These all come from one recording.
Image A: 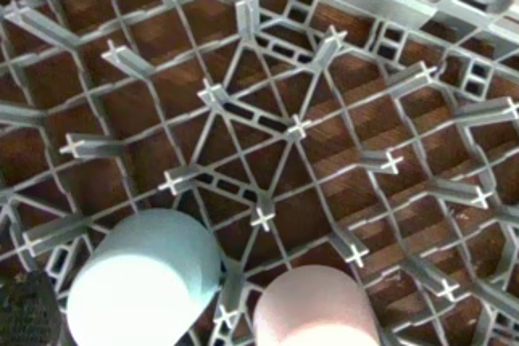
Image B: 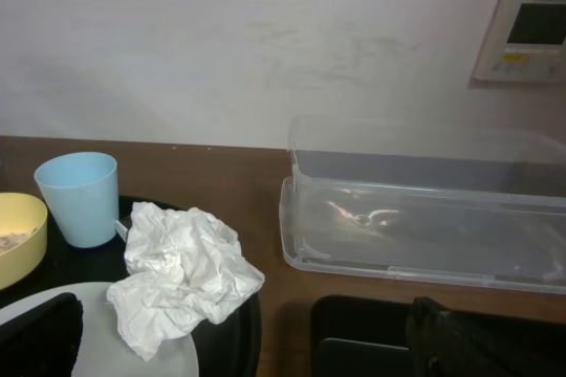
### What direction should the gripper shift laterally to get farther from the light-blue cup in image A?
Right.

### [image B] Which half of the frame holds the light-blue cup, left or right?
Left.

